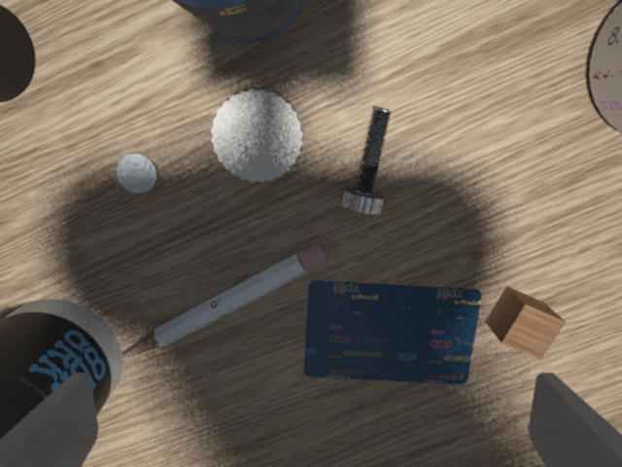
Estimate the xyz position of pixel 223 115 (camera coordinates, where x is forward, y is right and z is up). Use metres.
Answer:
(0.191, -0.036, 0.049)

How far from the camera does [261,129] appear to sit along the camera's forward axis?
0.192 metres

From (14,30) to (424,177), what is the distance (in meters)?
0.183

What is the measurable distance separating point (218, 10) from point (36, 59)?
0.398 feet

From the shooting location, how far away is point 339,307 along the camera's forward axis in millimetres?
232

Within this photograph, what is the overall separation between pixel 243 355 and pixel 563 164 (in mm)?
180

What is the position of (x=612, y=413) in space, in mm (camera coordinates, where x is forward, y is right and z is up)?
(249, 162, -96)

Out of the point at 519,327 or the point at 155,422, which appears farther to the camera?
the point at 155,422

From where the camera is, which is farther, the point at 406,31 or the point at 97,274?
the point at 97,274

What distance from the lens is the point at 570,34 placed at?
19.7 centimetres

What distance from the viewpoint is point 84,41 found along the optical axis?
199 mm

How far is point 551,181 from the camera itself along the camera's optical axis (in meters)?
0.215

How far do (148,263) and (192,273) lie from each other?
0.87 inches

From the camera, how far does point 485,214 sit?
0.219 metres

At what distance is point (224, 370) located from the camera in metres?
0.244

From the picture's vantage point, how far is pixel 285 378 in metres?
0.245

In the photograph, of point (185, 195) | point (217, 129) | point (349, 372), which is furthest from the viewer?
point (349, 372)
